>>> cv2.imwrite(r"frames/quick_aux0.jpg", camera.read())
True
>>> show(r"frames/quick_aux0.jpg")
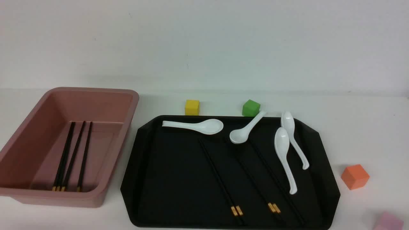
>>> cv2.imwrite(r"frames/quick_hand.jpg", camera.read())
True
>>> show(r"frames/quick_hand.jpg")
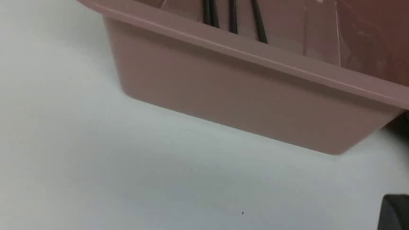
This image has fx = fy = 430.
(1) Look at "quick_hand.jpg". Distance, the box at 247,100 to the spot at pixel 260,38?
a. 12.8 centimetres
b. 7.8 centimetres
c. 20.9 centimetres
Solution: a
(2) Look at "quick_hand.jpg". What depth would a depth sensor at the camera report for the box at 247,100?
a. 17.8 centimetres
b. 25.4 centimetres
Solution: b
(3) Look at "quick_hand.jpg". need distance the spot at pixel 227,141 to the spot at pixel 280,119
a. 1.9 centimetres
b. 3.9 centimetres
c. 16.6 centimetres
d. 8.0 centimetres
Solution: b
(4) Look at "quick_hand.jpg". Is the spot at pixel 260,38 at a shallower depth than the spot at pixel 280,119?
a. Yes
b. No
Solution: b
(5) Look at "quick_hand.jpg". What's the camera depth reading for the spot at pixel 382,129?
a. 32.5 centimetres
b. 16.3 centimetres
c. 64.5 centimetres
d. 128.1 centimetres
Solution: a
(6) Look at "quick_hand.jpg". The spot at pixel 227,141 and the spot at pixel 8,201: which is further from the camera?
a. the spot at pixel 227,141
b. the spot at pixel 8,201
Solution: a
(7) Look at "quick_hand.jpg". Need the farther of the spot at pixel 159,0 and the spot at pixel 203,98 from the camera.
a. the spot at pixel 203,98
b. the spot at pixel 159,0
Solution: b
